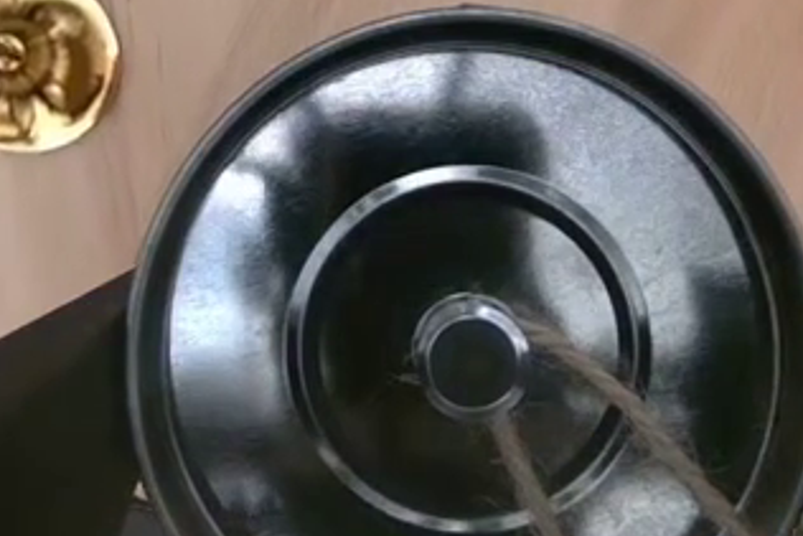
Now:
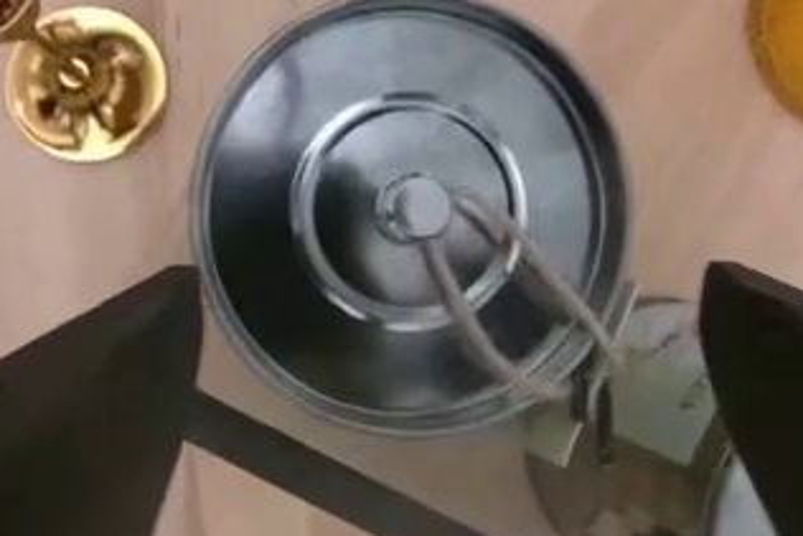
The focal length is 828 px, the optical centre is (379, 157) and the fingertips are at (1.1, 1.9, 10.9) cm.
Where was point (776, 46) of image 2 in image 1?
out of view
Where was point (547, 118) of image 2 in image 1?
[682, 195]
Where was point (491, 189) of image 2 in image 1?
[593, 315]
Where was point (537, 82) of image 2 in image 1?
[663, 138]
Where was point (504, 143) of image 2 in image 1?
[613, 240]
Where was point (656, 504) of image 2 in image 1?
out of view
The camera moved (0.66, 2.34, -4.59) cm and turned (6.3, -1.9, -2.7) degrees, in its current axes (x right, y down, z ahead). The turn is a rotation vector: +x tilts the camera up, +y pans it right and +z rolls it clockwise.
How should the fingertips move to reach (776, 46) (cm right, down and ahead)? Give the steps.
Same point in image 1: out of view, so can't triangulate
Depth by eye ≈ 24.3 cm
Right of the camera ≈ 11.8 cm
Down from the camera ≈ -3.3 cm
Offset = (right, down, depth) − fingertips = (11.8, -3.3, 24.3) − (1.1, 1.9, 10.9) = (10.7, -5.2, 13.4) cm
Is that point where the fingertips would close? no
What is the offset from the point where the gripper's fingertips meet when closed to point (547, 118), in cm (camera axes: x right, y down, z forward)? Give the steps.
Same point in image 1: (682, 195)
Lens distortion: small
With the camera's turn undone = (682, 195) rotated by (-6.3, 1.9, 2.7) degrees = (713, 303)
Shift in y = 303 − 118 = 185 px
Pixels from centre = 303 − 157 = 146 px
Depth = (focal length × move down − pixels from centre × move ahead) ÷ shift = (828 × 2.34 − 146 × (-4.59)) ÷ 185 = (1937.52 − (-670.14)) ÷ 185 = 2607.66 ÷ 185 = 14.1 cm
Right of the camera = (x − centre x) × depth ÷ focal length = (547 − 379) × 14.1 ÷ 828 = 2.9 cm
Down from the camera = (y − centre y) × depth ÷ focal length = (118 − 157) × 14.1 ÷ 828 = -0.7 cm
Offset = (right, down, depth) − fingertips = (2.9, -0.7, 14.1) − (1.1, 1.9, 10.9) = (1.8, -2.6, 3.2) cm
Is that point where the fingertips would close? no
